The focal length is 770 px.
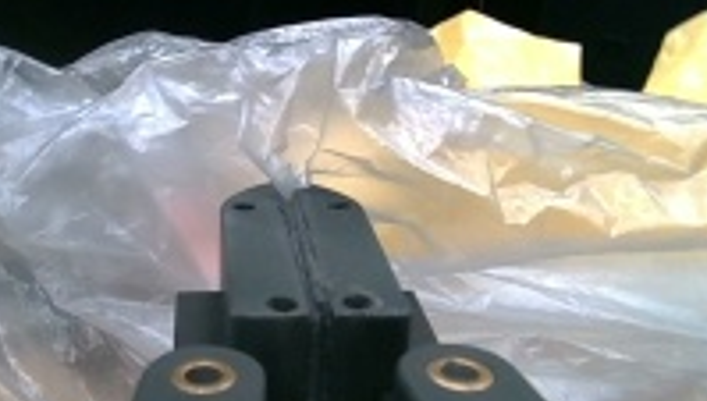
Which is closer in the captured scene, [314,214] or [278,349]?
[278,349]

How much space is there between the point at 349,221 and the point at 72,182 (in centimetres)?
5.7

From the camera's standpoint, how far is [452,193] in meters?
0.153

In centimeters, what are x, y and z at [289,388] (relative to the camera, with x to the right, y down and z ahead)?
(-0.7, 1.9, 7.9)

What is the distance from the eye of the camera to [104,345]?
11.9cm

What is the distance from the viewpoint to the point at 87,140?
0.134m

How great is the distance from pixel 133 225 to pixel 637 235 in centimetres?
9.7

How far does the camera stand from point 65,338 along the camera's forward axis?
4.79 inches

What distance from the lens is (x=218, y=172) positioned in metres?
0.134

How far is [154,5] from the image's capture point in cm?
126.0

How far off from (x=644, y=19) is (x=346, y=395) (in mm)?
1631

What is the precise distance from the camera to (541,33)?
1.713m

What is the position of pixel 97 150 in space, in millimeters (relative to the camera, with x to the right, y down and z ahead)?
(-46, -9, 132)

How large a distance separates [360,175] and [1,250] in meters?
0.067

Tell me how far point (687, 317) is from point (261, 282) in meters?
0.089

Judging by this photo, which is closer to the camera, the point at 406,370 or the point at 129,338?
the point at 406,370

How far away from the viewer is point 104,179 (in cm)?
13.1

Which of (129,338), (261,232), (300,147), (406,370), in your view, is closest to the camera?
(406,370)

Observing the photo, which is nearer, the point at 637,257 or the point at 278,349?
the point at 278,349

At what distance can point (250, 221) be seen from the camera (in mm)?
101

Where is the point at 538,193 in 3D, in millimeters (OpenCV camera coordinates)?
(35, -1, 159)

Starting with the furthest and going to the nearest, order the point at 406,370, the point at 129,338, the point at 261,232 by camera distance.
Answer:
the point at 129,338, the point at 261,232, the point at 406,370
